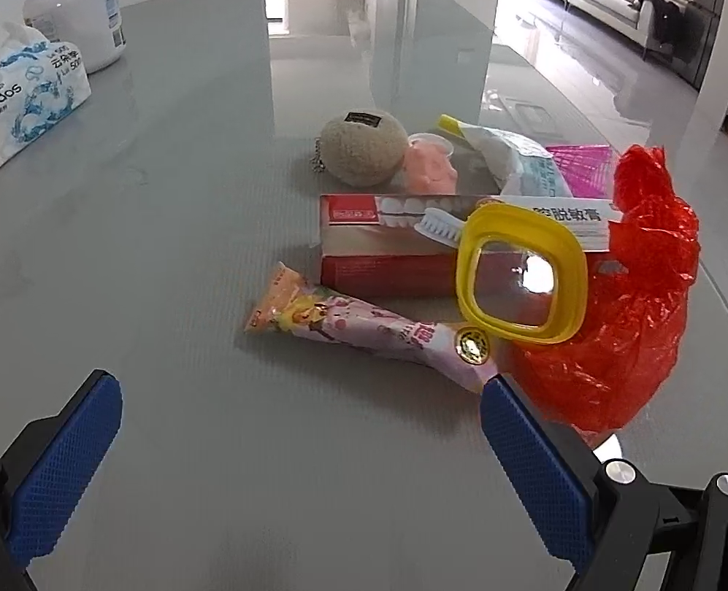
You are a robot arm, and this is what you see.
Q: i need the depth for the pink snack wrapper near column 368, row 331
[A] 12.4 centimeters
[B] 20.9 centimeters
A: [B]
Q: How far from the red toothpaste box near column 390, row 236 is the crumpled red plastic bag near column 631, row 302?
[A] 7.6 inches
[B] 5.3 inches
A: [B]
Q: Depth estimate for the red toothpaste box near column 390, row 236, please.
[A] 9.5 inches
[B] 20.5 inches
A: [A]
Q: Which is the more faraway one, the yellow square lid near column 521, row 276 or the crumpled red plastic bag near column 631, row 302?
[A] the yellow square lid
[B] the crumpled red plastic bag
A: [A]
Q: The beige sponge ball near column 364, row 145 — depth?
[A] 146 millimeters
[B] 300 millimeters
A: [B]
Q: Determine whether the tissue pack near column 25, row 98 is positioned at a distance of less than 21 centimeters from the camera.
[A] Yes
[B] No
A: [B]
